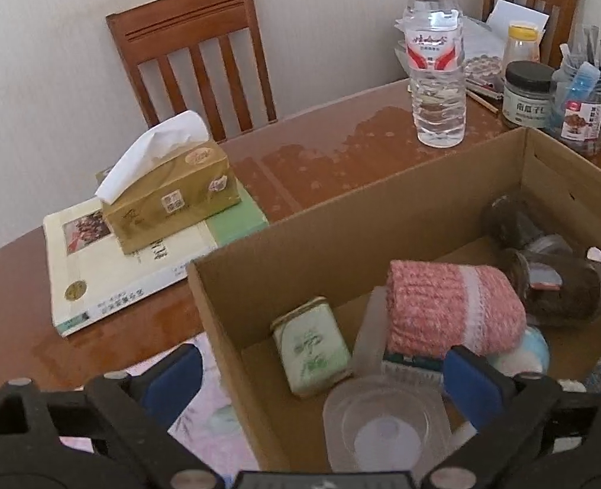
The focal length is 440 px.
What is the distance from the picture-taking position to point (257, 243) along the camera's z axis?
0.924ft

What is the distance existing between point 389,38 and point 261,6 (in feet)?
1.484

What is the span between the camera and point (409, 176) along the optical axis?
11.81 inches

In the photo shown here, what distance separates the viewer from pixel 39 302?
0.418m

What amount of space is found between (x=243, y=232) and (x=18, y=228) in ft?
3.622

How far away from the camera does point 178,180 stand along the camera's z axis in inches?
15.71

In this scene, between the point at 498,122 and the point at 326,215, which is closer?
the point at 326,215

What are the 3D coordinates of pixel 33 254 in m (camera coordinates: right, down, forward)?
(-0.337, 0.012, 0.483)

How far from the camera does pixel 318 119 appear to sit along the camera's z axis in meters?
0.591

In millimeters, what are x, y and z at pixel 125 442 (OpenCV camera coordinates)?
(-33, 36, 71)

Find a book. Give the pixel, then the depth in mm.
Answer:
(116, 275), 400 mm

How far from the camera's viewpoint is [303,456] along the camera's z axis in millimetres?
269

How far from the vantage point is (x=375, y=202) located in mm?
302

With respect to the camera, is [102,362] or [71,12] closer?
[102,362]

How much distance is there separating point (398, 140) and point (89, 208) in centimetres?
38.7

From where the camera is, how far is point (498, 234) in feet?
1.122

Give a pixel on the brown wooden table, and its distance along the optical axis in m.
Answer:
(329, 151), 0.532 m

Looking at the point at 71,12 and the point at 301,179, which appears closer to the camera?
the point at 301,179

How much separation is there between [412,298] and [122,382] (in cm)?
18.8
